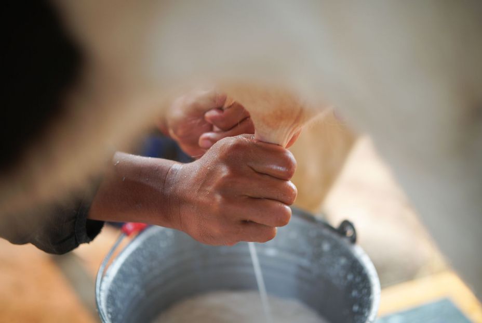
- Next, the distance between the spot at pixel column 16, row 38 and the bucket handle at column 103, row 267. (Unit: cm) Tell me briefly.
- I'd say 35 centimetres.
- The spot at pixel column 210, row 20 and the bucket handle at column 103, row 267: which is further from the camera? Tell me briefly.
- the bucket handle at column 103, row 267
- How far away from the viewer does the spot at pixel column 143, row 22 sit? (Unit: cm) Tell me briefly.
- The camera is 33 centimetres from the spot at pixel column 143, row 22.
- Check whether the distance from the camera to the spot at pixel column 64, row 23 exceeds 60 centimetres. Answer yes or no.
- No.
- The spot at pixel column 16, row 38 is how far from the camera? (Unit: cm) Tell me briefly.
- Somewhere near 33 centimetres.
